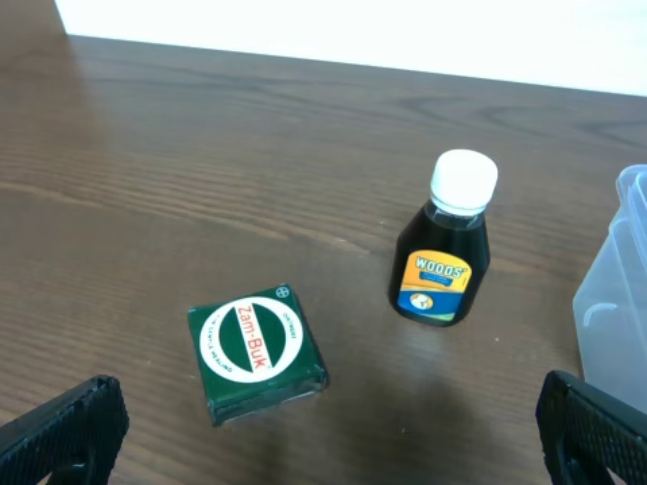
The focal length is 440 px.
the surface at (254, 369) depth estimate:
22.8 cm
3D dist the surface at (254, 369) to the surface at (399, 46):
48.1 cm
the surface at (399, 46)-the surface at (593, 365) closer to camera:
The surface at (593, 365)
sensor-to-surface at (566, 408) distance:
9.0 cm
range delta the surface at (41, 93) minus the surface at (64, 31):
-14.1 cm
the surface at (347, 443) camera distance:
22.6 cm
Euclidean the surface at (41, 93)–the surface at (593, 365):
60.6 cm
